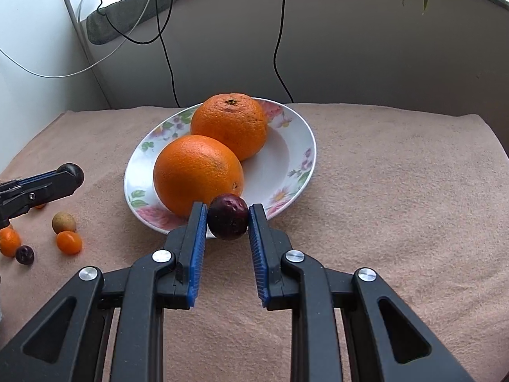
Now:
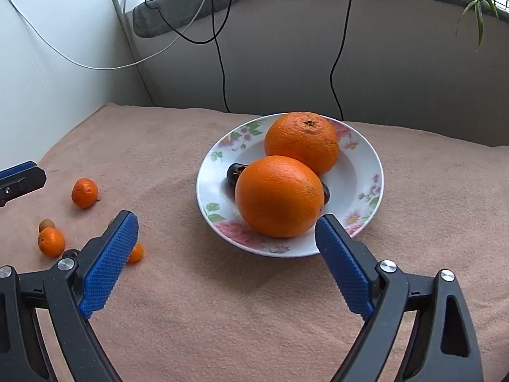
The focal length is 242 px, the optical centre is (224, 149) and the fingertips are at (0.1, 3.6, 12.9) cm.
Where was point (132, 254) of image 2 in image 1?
[71, 246]
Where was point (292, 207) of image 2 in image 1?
[199, 184]
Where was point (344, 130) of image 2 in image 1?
[277, 109]
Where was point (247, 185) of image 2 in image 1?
[158, 167]
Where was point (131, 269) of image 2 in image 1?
[71, 261]
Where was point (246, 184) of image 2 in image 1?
[158, 166]
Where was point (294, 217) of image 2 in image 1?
[202, 194]
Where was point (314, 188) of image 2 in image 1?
[223, 162]
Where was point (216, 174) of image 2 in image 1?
[146, 163]
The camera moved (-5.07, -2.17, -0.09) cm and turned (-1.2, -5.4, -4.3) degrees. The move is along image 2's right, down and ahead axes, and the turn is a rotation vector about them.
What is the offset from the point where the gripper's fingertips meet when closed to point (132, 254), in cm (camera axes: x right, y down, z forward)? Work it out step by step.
Same point in image 1: (71, 246)
Lens distortion: too large to triangulate
Estimated depth ≈ 20.5 cm
Right of the camera ≈ -8.9 cm
Down from the camera ≈ 10.1 cm
Offset = (right, down, depth) − fingertips = (-8.9, 10.1, 20.5) − (0.1, 3.6, 12.9) = (-9.0, 6.5, 7.6) cm
Between the fingers? no
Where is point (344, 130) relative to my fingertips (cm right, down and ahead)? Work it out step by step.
Same point in image 1: (277, 109)
Lens distortion: too large to triangulate
Estimated depth ≈ 24.5 cm
Right of the camera ≈ 13.4 cm
Down from the camera ≈ -2.1 cm
Offset = (right, down, depth) − fingertips = (13.4, -2.1, 24.5) − (0.1, 3.6, 12.9) = (13.3, -5.7, 11.6) cm
Between the fingers? no
